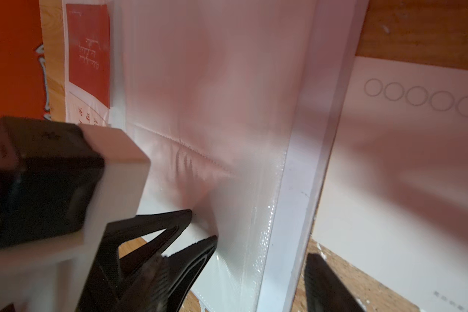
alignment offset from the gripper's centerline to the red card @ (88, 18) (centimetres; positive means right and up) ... [-16.7, 6.5]
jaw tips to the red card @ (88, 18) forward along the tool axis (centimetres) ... 23.1
